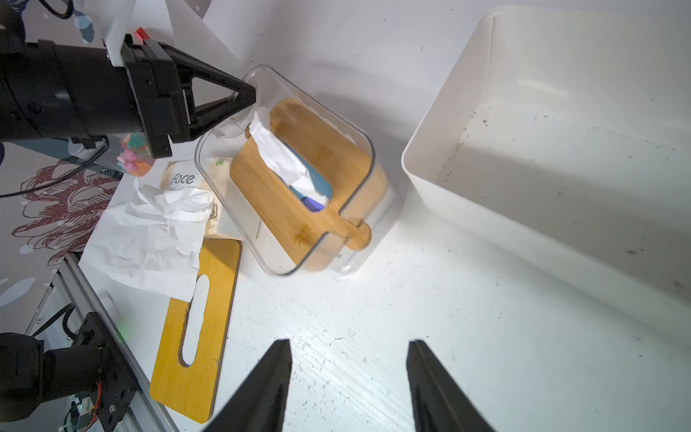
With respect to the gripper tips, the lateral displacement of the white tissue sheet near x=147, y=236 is 0.243 m left.
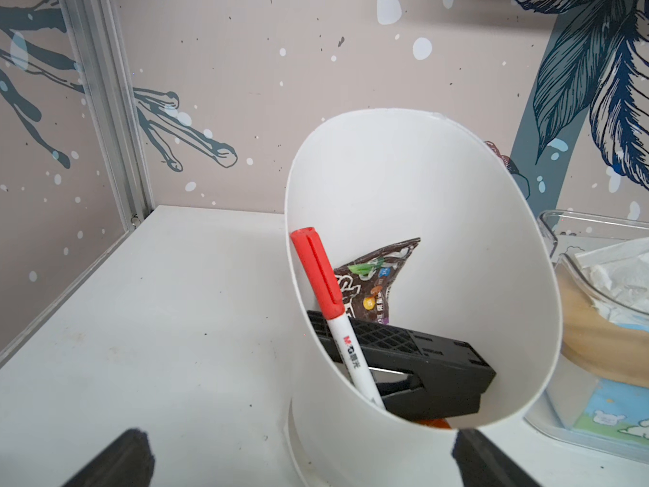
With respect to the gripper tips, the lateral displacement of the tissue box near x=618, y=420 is 0.195 m right.
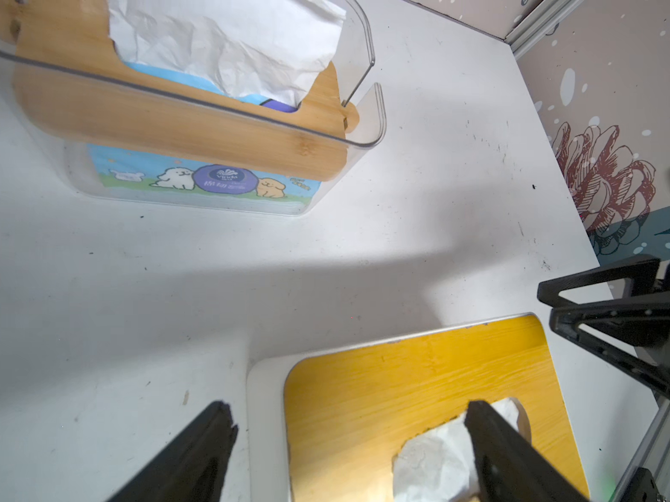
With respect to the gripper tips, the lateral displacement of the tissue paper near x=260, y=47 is 0.050 m left.
